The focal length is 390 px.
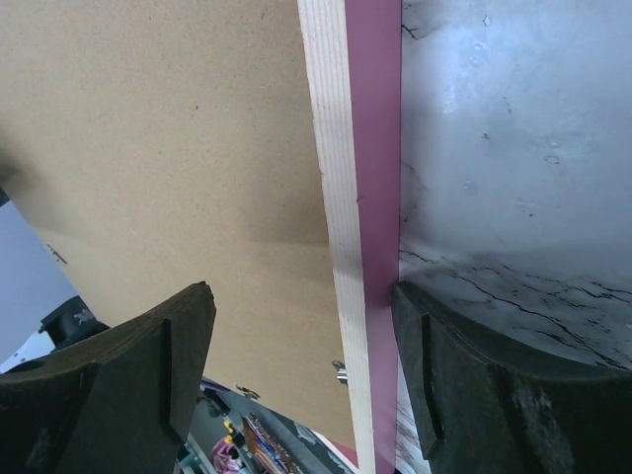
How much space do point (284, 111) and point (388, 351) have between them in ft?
0.34

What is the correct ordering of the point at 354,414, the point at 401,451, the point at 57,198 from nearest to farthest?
the point at 354,414
the point at 401,451
the point at 57,198

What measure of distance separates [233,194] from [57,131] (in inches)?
5.39

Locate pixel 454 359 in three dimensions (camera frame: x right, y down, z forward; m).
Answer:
(0.030, 0.027, 0.085)

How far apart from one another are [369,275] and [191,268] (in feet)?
0.46

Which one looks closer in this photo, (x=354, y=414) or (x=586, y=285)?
(x=586, y=285)

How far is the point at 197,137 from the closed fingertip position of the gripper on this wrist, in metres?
0.07

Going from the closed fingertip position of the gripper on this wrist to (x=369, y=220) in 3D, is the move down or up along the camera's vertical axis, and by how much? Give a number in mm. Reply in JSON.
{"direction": "up", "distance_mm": 25}

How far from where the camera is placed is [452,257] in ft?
0.41

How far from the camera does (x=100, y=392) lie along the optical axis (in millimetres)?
72

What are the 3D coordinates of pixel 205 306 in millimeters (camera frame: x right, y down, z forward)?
(-40, 24, 137)

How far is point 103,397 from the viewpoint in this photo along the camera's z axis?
0.239ft

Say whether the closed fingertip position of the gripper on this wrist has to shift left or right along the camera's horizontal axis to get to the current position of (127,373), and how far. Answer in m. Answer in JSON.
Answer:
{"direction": "left", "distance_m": 0.035}

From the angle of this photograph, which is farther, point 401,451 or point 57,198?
point 57,198

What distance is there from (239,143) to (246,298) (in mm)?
100

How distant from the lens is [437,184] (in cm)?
11.4

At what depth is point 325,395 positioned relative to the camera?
239 millimetres

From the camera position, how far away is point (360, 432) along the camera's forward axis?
0.20 meters

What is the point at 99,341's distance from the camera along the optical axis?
8.9 cm

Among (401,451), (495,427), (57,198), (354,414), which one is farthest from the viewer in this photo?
(57,198)

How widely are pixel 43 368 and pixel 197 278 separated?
0.17 metres

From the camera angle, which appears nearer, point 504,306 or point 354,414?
point 504,306

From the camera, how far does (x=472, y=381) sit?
0.248 ft

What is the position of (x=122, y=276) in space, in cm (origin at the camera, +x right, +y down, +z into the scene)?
(-16.4, 3.2, 32.3)

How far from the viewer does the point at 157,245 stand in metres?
0.24

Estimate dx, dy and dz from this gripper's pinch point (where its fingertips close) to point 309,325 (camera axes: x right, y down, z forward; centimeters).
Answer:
(0.2, 2.3, 4.5)
